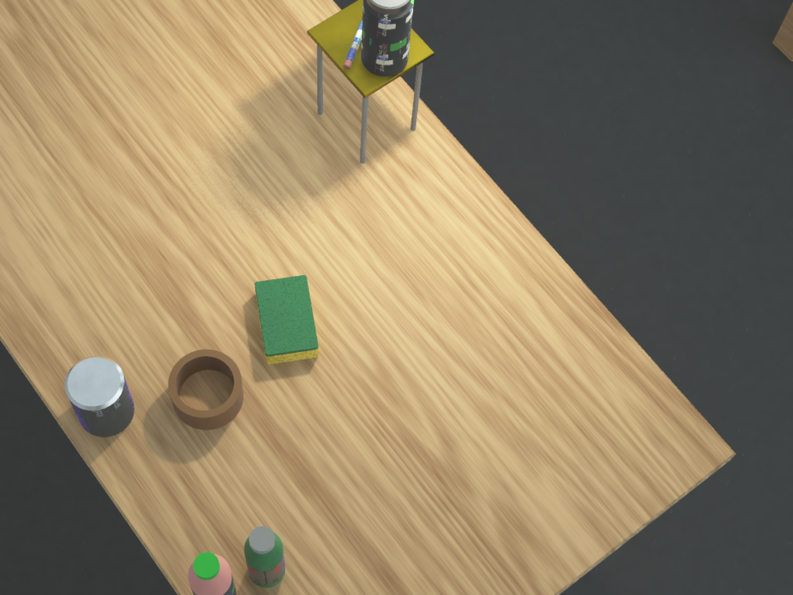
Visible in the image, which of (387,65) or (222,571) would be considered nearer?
(222,571)

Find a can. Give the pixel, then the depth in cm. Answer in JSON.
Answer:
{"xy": [100, 396], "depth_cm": 171.3}

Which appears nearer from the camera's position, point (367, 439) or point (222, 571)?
point (222, 571)

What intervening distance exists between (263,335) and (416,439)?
0.247 meters

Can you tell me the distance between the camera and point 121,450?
179.9 cm

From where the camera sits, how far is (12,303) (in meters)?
1.880

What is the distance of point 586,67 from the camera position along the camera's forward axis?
3085mm

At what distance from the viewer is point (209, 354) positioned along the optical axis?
71.28 inches

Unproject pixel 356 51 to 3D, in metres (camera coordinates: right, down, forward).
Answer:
(-0.054, -0.329, 1.835)

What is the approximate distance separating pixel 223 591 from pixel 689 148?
1.759 meters

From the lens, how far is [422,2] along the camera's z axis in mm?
3140

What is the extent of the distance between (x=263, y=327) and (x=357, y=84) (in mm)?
348

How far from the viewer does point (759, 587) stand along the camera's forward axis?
102.43 inches

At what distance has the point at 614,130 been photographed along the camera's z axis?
301.8cm

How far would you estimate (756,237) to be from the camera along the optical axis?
292.1cm

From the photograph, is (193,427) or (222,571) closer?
(222,571)

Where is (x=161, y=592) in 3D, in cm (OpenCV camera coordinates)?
(-43.6, 54.8, 254.5)

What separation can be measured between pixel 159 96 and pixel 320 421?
56.4 cm
